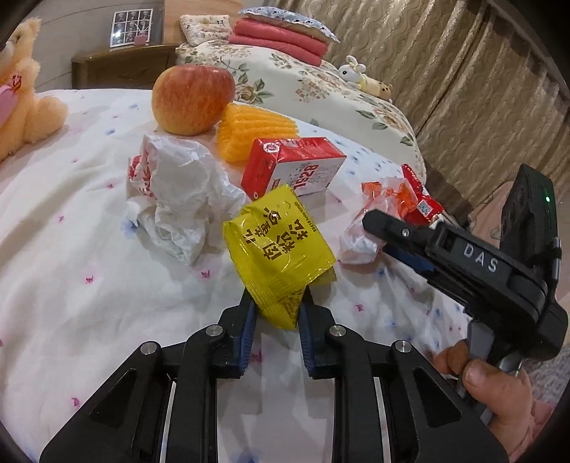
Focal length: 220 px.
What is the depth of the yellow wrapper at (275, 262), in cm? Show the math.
True size ≈ 4.5 cm
Edge pixels: (243, 282), (322, 235)
Size in the image = √((322 - 243)² + (282 - 235)²) = 92 px
Depth = focal length × true size / size in the image = 220 × 4.5 / 92 = 10.8 cm
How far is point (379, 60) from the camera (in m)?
1.254
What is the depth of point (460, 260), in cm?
7.5
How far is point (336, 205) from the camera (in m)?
0.209
